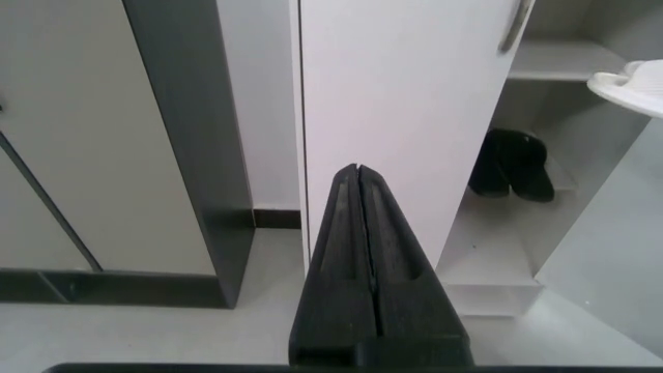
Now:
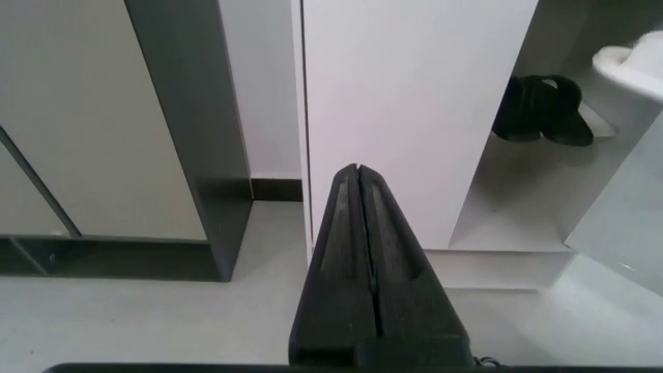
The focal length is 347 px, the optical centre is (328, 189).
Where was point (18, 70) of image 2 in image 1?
[59, 144]
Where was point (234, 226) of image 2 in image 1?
[239, 257]
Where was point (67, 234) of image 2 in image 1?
[90, 269]
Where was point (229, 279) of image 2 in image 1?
[234, 306]
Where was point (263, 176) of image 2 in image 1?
[265, 207]
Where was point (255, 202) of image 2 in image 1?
[257, 230]
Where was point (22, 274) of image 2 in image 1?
[44, 301]
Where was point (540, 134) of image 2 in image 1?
[509, 189]
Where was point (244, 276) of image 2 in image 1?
[248, 303]
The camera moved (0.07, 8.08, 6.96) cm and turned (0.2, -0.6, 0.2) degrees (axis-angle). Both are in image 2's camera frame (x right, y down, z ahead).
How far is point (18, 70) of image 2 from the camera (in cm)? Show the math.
Same point in image 1: (59, 144)
Lens distortion: small
Corrected for the turn = (59, 144) rotated by (-0.2, 0.6, -0.2) degrees = (65, 147)
Shift in y = 147 − 70 = 77 px
Pixels from centre = 147 − 189 = -42 px
Depth = (focal length × move down − pixels from centre × move ahead) ÷ shift = (347 × 8.08 − (-42) × 6.96) ÷ 77 = (2803.76 − (-292.32)) ÷ 77 = 3096.08 ÷ 77 = 40.2 cm
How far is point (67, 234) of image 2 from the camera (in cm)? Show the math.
Same point in image 1: (90, 269)
Lens distortion: small
Corrected for the turn = (90, 269) rotated by (-0.2, 0.6, -0.2) degrees = (95, 271)
Shift in y = 271 − 234 = 37 px
Pixels from centre = 271 − 189 = 82 px
Depth = (focal length × move down − pixels from centre × move ahead) ÷ shift = (347 × 8.08 − 82 × 6.96) ÷ 37 = (2803.76 − 570.72) ÷ 37 = 2233.04 ÷ 37 = 60.4 cm
